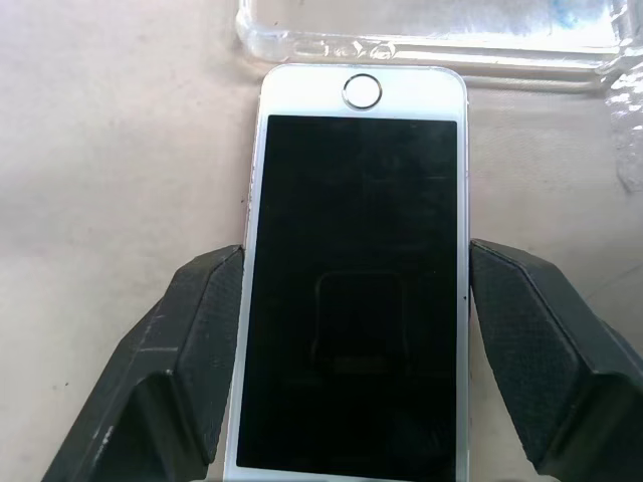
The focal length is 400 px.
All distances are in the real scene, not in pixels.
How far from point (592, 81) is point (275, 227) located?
9.9cm

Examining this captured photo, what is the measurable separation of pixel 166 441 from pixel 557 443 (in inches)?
2.47

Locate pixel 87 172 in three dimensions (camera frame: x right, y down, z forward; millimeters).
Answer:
(-66, -20, 111)

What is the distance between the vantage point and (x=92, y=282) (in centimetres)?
10.5

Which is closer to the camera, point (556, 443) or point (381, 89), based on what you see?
point (556, 443)

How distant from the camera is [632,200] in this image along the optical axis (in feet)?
0.35

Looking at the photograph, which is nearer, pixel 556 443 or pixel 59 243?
pixel 556 443

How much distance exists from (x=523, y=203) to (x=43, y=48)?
14.7cm

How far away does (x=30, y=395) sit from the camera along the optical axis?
3.90 inches

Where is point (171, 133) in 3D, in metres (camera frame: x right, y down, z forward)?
(-0.043, -0.031, 0.113)

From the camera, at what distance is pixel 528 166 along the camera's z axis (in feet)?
0.36

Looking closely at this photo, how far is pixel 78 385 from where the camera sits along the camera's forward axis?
0.327 feet

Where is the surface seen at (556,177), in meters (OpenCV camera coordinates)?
(0.065, -0.018, 0.108)

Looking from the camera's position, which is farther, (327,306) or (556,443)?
(327,306)

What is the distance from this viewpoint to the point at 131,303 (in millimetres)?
104

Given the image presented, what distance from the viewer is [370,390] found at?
8.9cm

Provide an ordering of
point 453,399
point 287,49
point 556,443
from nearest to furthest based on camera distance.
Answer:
point 556,443, point 453,399, point 287,49

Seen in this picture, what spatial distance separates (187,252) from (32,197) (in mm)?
48

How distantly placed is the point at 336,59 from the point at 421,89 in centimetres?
2.8

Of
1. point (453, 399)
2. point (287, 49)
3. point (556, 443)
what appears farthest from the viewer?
point (287, 49)

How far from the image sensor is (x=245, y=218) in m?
0.11

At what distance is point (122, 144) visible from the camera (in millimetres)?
113
